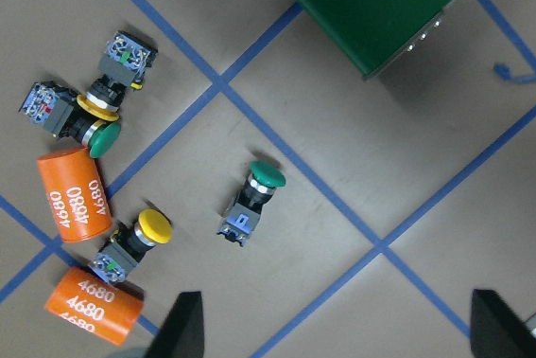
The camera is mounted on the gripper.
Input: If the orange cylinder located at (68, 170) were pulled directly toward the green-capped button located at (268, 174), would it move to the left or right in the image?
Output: Right.
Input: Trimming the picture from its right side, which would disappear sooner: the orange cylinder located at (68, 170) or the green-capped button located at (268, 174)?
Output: The green-capped button.
